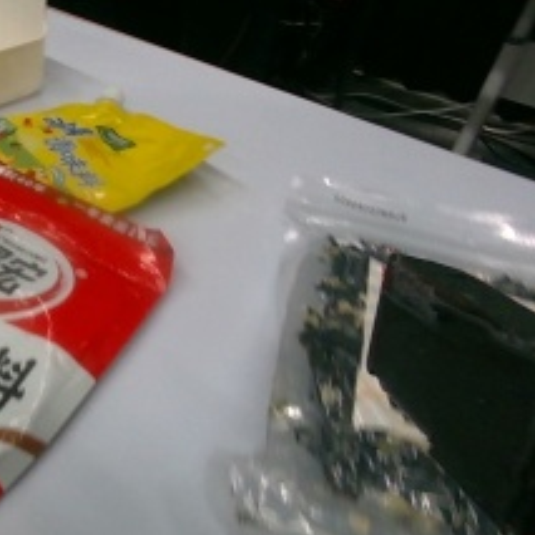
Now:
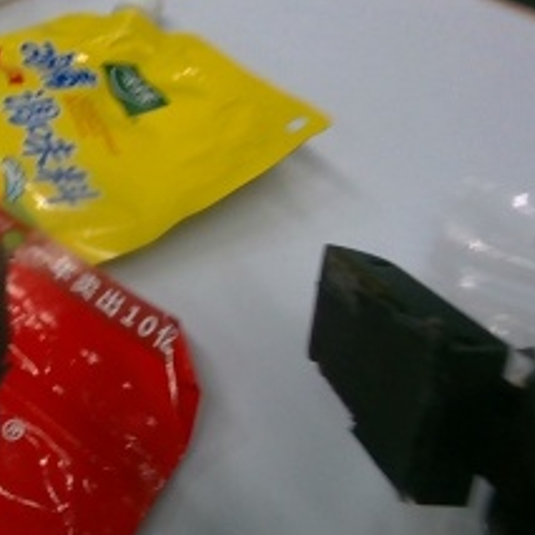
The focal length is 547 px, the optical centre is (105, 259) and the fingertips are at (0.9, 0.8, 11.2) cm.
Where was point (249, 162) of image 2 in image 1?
[184, 166]
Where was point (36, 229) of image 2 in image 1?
[74, 197]
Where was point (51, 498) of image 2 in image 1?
[102, 297]
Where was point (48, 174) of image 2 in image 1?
[76, 174]
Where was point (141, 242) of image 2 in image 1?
[132, 203]
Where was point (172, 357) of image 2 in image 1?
[158, 247]
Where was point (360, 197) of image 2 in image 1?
[248, 190]
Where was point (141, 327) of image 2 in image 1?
[140, 236]
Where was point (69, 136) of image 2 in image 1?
[83, 157]
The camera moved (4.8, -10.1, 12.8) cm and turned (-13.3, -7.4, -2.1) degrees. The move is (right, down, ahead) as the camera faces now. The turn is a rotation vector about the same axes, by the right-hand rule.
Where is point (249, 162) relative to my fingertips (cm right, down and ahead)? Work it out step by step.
In image 1: (184, 166)
Lens distortion: small
Without the rotation = (184, 166) rotated by (13.3, 7.4, 2.1) degrees = (273, 27)
Shift in y = 27 − 162 = -135 px
Pixels from centre = 27 − 259 = -232 px
Depth = (focal length × move down − pixels from centre × move ahead) / shift = (547 × (-10.1) − (-232) × 12.8) / (-135) = (-5524.7 − (-2969.6)) / (-135) = -2555.1 / (-135) = 18.9 cm
Right of the camera = (x − centre x) × depth / focal length = (249 − 105) × 18.9 / 547 = 5.0 cm
Down from the camera = (y − centre y) × depth / focal length = (162 − 259) × 18.9 / 547 = -3.4 cm
Offset = (right, down, depth) − fingertips = (5.0, -3.4, 18.9) − (0.9, 0.8, 11.2) = (4.1, -4.2, 7.7) cm
Would the fingertips close on that exact spot? no
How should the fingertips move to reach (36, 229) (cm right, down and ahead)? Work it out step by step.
In image 1: (74, 197)
Lens distortion: small
Without the rotation = (74, 197) rotated by (13.3, 7.4, 2.1) degrees = (150, 62)
Shift in y = 62 − 229 = -167 px
Pixels from centre = 62 − 259 = -197 px
Depth = (focal length × move down − pixels from centre × move ahead) / shift = (547 × (-10.1) − (-197) × 12.8) / (-167) = (-5524.7 − (-2521.6)) / (-167) = -3003.1 / (-167) = 18.0 cm
Right of the camera = (x − centre x) × depth / focal length = (36 − 105) × 18.0 / 547 = -2.3 cm
Down from the camera = (y − centre y) × depth / focal length = (229 − 259) × 18.0 / 547 = -1.0 cm
Offset = (right, down, depth) − fingertips = (-2.3, -1.0, 18.0) − (0.9, 0.8, 11.2) = (-3.2, -1.8, 6.8) cm
Would the fingertips close on that exact spot? no
